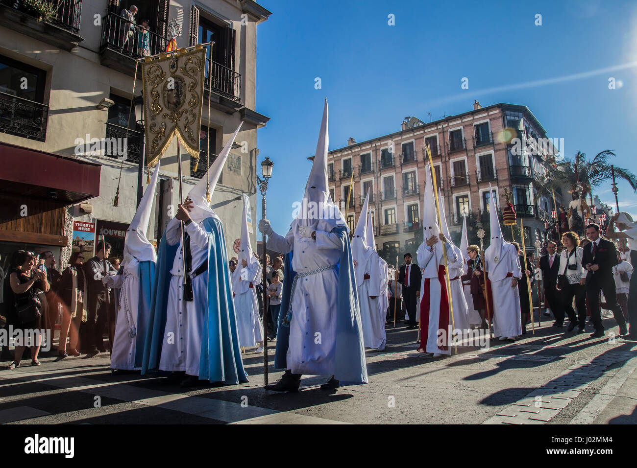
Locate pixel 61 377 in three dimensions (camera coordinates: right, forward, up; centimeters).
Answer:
(-326, 529, -182)

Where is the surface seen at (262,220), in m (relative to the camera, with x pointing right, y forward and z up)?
(-0.64, 4.77, 0.16)

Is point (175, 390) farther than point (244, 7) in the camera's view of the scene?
No

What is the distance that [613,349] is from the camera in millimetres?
6305

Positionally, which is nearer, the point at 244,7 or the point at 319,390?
the point at 319,390

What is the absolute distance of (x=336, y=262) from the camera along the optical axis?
4465 millimetres

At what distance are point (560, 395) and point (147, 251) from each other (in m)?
5.39

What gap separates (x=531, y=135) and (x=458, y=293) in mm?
38657

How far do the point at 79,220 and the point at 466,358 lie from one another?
9.88 metres

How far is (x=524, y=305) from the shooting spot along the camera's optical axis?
990 centimetres

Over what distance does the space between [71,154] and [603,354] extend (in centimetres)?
1216

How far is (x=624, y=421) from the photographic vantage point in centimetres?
273

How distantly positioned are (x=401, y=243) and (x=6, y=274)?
34.3 m

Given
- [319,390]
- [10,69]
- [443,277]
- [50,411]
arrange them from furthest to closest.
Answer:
[10,69] → [443,277] → [319,390] → [50,411]

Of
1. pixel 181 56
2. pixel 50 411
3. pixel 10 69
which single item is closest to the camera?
pixel 50 411

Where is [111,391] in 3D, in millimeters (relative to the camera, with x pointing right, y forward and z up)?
(-2136, 4305, -1631)

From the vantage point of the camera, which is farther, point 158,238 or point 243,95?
point 243,95

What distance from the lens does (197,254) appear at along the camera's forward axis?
197 inches

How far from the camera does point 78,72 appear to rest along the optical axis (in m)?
11.3

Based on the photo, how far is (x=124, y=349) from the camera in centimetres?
577

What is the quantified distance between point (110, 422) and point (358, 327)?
7.54ft

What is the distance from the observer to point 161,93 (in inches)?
237

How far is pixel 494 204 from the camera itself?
8945mm
